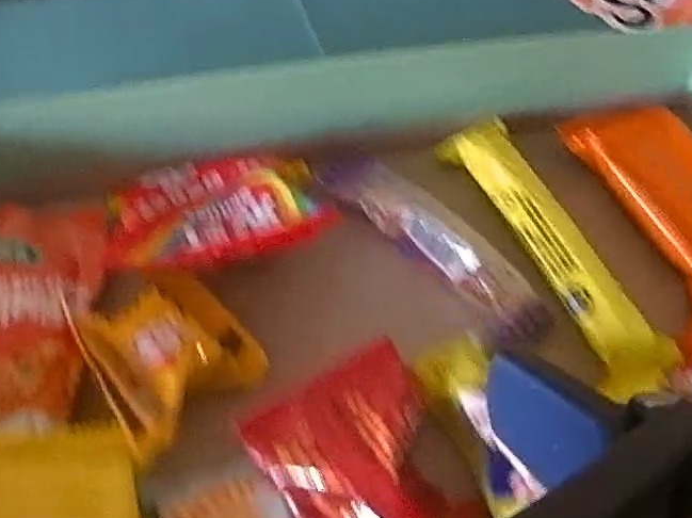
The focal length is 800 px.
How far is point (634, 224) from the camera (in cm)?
31.4
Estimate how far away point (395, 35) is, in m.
0.402
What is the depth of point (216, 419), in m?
0.260
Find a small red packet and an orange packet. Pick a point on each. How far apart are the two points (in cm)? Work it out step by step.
Small red packet: at (213, 212), depth ≈ 29.2 cm
Orange packet: at (42, 280), depth ≈ 28.9 cm
Difference in the image plane ≈ 6.9 cm
Depth difference = 29.2 − 28.9 = 0.3 cm
Distance = √(difference in the image plane² + depth difference²) = √(6.9² + 0.3²) = 6.9 cm
